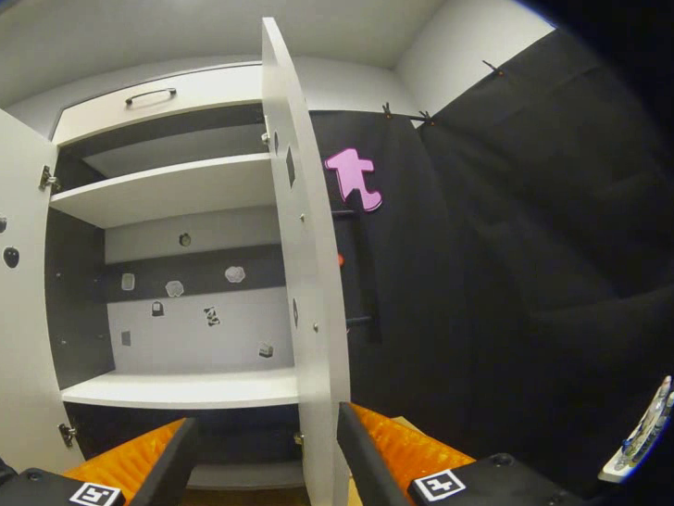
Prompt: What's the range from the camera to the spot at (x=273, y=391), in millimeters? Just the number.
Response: 449

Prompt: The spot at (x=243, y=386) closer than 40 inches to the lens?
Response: yes

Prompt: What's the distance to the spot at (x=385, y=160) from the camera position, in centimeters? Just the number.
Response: 113.8

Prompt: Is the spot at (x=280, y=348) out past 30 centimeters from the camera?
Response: yes

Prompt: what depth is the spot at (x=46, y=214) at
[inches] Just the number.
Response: 14.5

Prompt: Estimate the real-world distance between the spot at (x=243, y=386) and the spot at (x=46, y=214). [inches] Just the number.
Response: 22.3

